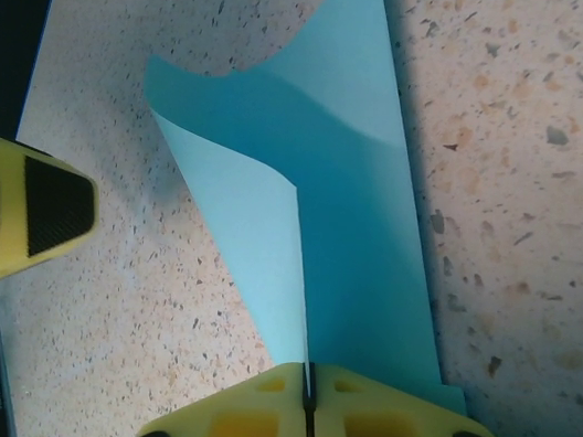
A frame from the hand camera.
The depth at the spot at pixel (x=112, y=119) is 25.5 cm.
The picture puts the spot at pixel (x=547, y=189) at a depth of 7.4 cm.
distance from the spot at pixel (x=109, y=265) to the spot at pixel (x=129, y=243) is roughly 2.5 cm
The spot at pixel (x=263, y=267) has a depth from the camera of 12.4 cm.
Measured from the camera, the spot at pixel (x=109, y=265) is 22.2 cm away.
From the spot at pixel (x=547, y=189) to the spot at pixel (x=112, y=119) it is 24.1 cm.
